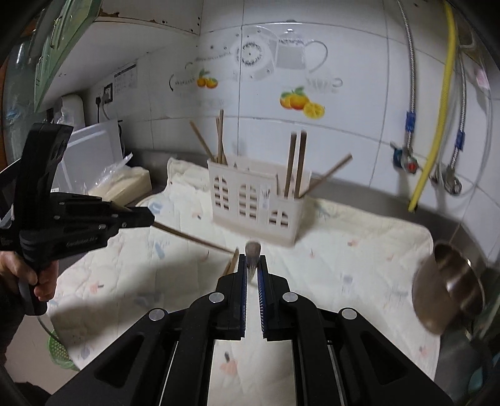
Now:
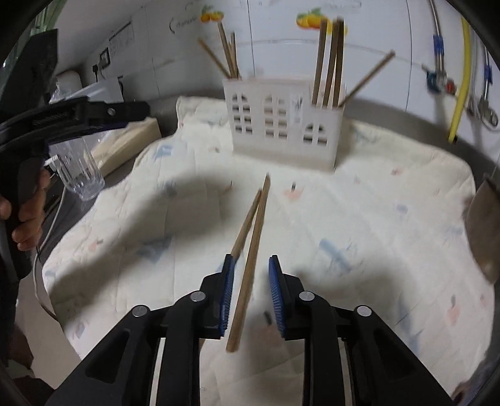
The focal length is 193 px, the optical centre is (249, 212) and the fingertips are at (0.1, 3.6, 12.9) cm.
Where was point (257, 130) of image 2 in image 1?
[232, 208]
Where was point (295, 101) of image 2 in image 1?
[264, 192]
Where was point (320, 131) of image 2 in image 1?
[283, 215]
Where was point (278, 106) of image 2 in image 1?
[250, 193]
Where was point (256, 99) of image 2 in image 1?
[233, 185]
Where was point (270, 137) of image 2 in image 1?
[242, 216]
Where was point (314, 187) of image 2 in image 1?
[274, 260]
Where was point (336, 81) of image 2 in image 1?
[297, 179]
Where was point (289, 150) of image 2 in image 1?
[257, 228]
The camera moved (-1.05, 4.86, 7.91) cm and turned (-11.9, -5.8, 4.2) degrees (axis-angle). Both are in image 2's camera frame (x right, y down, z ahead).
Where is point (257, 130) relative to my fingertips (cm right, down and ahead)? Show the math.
Match in image 1: (232, 208)
Lens distortion: too large to triangulate
Depth by eye: about 29.5 cm
Right of the camera: about 1.2 cm
Down from the camera: about -13.4 cm
Offset = (right, down, depth) - fingertips = (1.2, -13.4, 29.5) - (0.1, 3.6, 12.9) = (1.1, -17.0, 16.6) cm
Would the fingertips close on that exact spot? no
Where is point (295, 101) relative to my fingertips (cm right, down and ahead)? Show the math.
Match in image 1: (264, 192)
Lens distortion: too large to triangulate
Depth by eye: about 23.0 cm
Right of the camera: about 6.3 cm
Down from the camera: about -15.3 cm
Offset = (right, down, depth) - fingertips = (6.3, -15.3, 23.0) - (0.1, 3.6, 12.9) = (6.2, -18.9, 10.1) cm
Would the fingertips close on that exact spot? no
